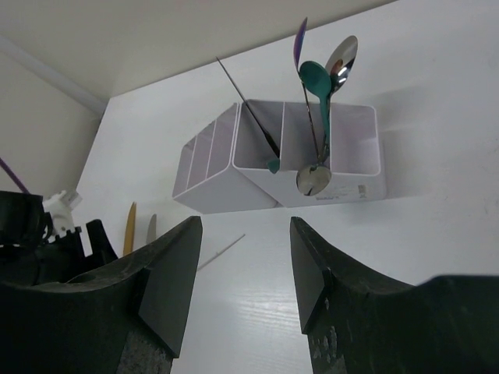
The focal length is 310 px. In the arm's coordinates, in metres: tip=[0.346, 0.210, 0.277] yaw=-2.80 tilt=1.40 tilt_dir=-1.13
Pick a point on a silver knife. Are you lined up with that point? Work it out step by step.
Silver knife: pixel (151, 230)
Spot straight below the gripper: (364, 297)
Offset right in the picture ≈ -0.348 m
Offset up in the picture ≈ 0.137 m
Picture right, in the arm's axes = (cos(yaw), sin(yaw)) = (cos(-2.80), sin(-2.80)) = (-0.942, -0.335)
Picture up, in the arm's axes = (-sin(yaw), cos(yaw)) = (0.335, -0.942)
Move = offset right × picture right + offset up × picture up = -0.348 × (-0.942, -0.335) + 0.137 × (0.335, -0.942) = (0.374, -0.012) m
New position = tip + move = (0.346, 0.210) + (0.374, -0.012) = (0.720, 0.198) m
Distance to move = √(0.374² + (-0.012)²) = 0.374 m
Lined up (within 0.02 m)? 0.374 ≥ 0.02, so no
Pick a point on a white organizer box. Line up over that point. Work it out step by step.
White organizer box: pixel (231, 149)
Spot straight below the gripper: (364, 297)
Offset right in the picture ≈ -0.099 m
Offset up in the picture ≈ 0.154 m
Picture right, in the arm's axes = (cos(yaw), sin(yaw)) = (cos(-2.80), sin(-2.80)) = (-0.942, -0.335)
Picture up, in the arm's axes = (-sin(yaw), cos(yaw)) = (0.335, -0.942)
Move = offset right × picture right + offset up × picture up = -0.099 × (-0.942, -0.335) + 0.154 × (0.335, -0.942) = (0.145, -0.112) m
New position = tip + move = (0.346, 0.210) + (0.145, -0.112) = (0.491, 0.098) m
Distance to move = √(0.145² + (-0.112)²) = 0.183 m
Lined up before moving (within 0.02 m)? 0.183 ≥ 0.02, so no
